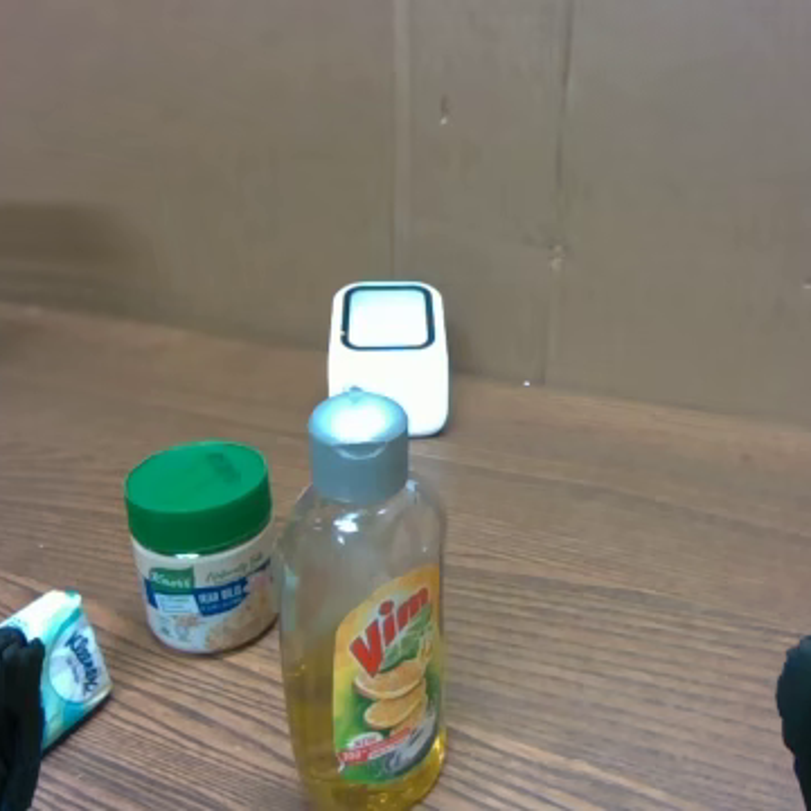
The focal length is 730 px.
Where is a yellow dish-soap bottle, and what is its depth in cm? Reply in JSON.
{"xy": [361, 541], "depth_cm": 22.7}
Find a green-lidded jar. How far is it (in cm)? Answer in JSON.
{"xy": [197, 487], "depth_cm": 33.4}
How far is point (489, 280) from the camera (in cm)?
64.1
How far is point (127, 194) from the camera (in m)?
0.773
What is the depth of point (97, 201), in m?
0.792
